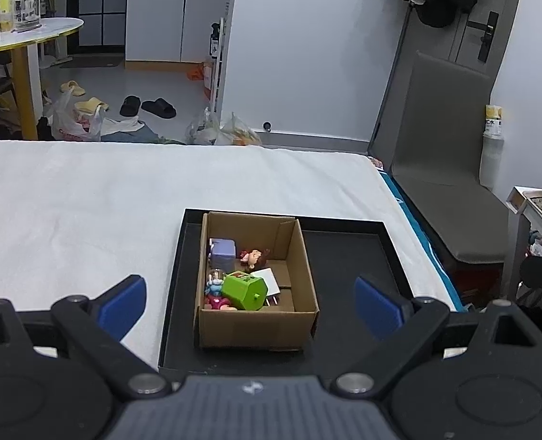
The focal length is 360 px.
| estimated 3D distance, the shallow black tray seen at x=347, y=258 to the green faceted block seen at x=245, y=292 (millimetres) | 245 |
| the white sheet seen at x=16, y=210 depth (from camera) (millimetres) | 589 |
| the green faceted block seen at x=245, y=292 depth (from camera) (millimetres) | 475 |
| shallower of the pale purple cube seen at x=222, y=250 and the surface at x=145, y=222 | pale purple cube seen at x=222, y=250 |
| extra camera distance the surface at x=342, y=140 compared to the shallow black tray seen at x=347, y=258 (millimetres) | 1294 |
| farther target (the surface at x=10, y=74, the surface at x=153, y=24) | surface at x=153, y=24 |
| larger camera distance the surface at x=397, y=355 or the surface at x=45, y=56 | surface at x=45, y=56 |
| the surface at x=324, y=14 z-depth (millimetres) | 1467 |
